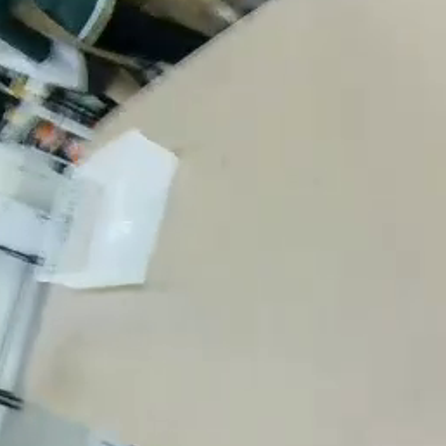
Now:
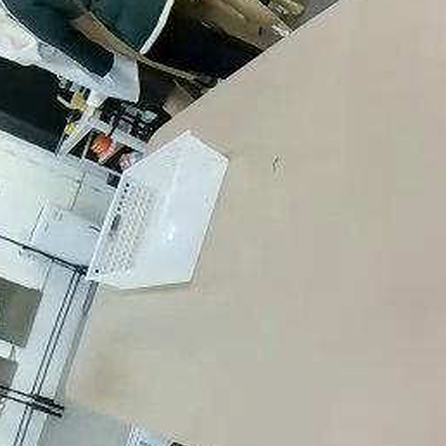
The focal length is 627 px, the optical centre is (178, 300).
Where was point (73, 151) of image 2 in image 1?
[15, 137]
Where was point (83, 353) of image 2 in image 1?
[38, 353]
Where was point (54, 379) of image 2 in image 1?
[12, 371]
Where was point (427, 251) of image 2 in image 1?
[385, 260]
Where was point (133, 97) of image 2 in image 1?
[75, 83]
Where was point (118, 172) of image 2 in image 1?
[63, 159]
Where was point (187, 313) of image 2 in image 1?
[141, 316]
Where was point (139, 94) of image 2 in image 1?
[80, 80]
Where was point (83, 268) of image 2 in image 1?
[35, 258]
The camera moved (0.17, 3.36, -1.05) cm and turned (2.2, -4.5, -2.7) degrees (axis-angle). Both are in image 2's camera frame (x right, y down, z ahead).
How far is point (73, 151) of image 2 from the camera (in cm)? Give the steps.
In image 1: (15, 137)
Lens distortion: too large to triangulate
Depth: about 422.5 cm
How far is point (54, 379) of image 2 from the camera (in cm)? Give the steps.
In image 1: (12, 371)
Lens distortion: small
Corrected for the turn = (12, 371) rotated by (-2.2, 4.5, 2.7) degrees = (59, 387)
Disparity in y = 387 - 379 = 8 px, too small to triangulate
Depth: about 446.9 cm
